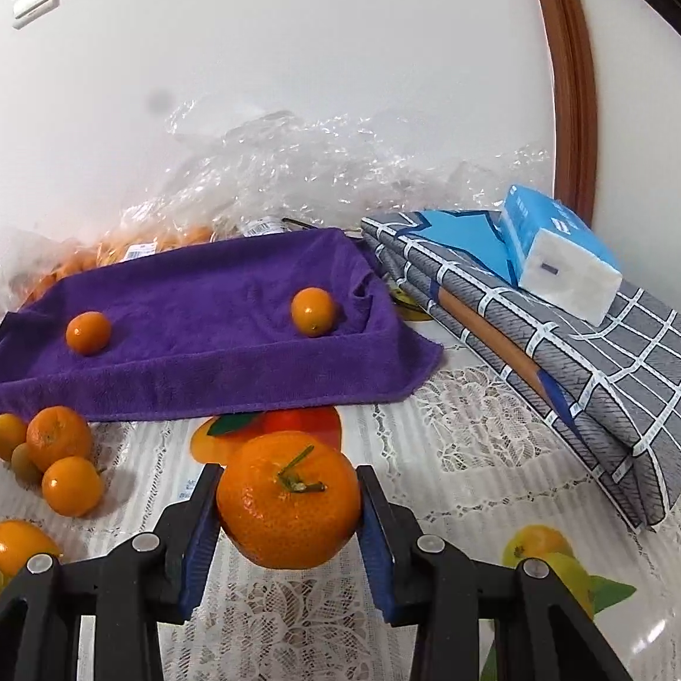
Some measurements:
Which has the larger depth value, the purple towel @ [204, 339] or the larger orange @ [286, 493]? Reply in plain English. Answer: From the camera's viewpoint, the farther of the purple towel @ [204, 339] and the larger orange @ [286, 493] is the purple towel.
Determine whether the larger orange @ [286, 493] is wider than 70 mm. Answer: no
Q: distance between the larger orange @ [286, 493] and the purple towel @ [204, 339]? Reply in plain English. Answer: Going straight from the larger orange @ [286, 493] to the purple towel @ [204, 339] covers 19.7 cm.
